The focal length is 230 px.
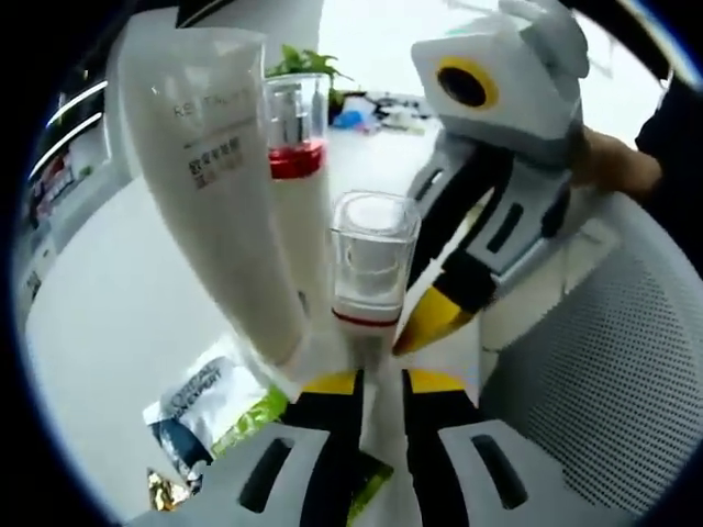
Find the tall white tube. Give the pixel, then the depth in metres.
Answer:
[220,164], 0.052 metres

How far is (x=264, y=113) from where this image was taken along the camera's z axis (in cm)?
6.6

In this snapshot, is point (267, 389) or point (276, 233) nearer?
point (276, 233)

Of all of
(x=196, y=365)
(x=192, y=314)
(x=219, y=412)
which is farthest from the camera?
(x=192, y=314)

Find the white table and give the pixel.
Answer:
[121,306]

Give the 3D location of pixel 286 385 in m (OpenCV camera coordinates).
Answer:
(-0.060, 0.078, 0.137)

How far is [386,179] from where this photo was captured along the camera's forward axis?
0.392 metres

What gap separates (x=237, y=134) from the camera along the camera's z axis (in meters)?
0.056

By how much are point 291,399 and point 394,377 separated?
0.238 ft

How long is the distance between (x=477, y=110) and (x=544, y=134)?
1.22 inches

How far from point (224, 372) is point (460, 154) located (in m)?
0.211

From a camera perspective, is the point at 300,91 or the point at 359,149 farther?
the point at 359,149

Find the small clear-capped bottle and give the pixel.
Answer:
(370,268)

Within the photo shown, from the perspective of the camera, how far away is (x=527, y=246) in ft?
0.272

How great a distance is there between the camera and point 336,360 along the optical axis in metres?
0.155

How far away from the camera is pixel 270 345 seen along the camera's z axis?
4.14 inches

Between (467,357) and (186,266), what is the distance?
30.4 cm

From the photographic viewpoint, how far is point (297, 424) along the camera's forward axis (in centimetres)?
6.4

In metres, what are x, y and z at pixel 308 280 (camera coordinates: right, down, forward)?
(-0.040, 0.006, 0.136)

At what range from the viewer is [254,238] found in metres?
0.076
